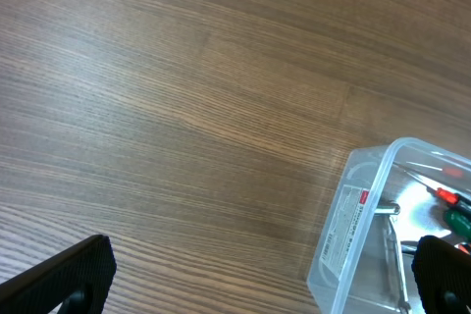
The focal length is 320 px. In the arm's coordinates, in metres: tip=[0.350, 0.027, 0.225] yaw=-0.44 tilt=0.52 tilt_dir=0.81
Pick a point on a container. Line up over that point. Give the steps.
Container: pixel (362, 235)
Going straight down, the gripper lands at: (224, 179)
Error right in the image: about 0.106 m
Error up in the image: about -0.036 m
Image right, in the arm's axes = (cos(yaw), sin(yaw)) = (cos(-0.44), sin(-0.44)) = (0.905, -0.426)
Image up, in the arm's axes = (-sin(yaw), cos(yaw)) = (0.426, 0.905)
Move = error right * image right + error up * image up = 0.106 * (0.905, -0.426) + (-0.036) * (0.426, 0.905) = (0.081, -0.078) m
Goal = tip + move = (0.350, 0.027) + (0.081, -0.078) = (0.431, -0.051) m
Distance to move = sqrt(0.081^2 + (-0.078)^2) = 0.112 m
Lined up already (within 0.02 m)? 0.112 >= 0.02, so no
